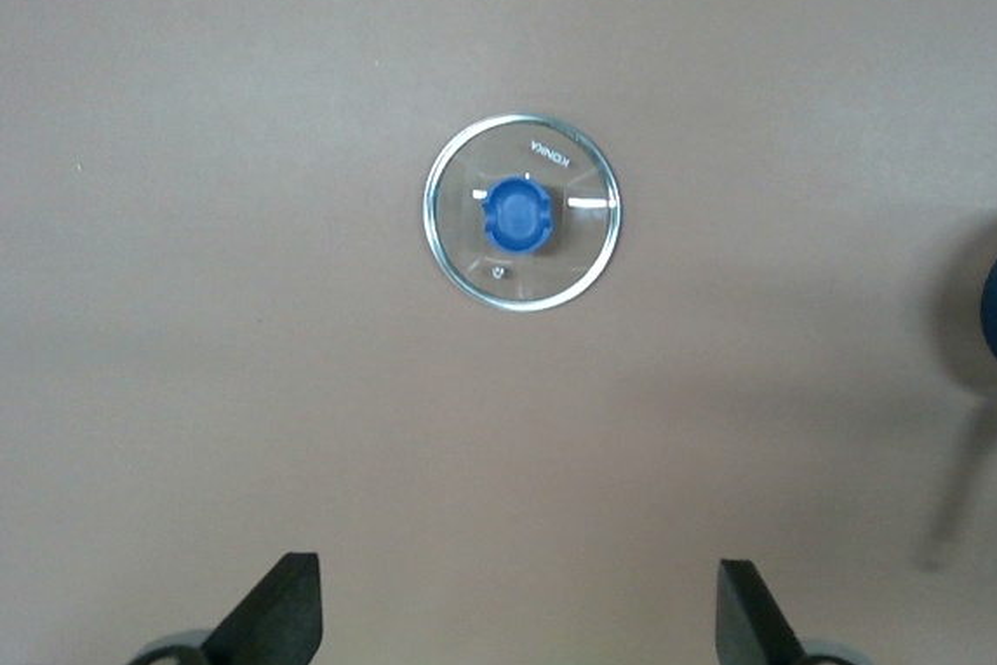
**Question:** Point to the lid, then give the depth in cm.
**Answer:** (521, 214), 54.3 cm

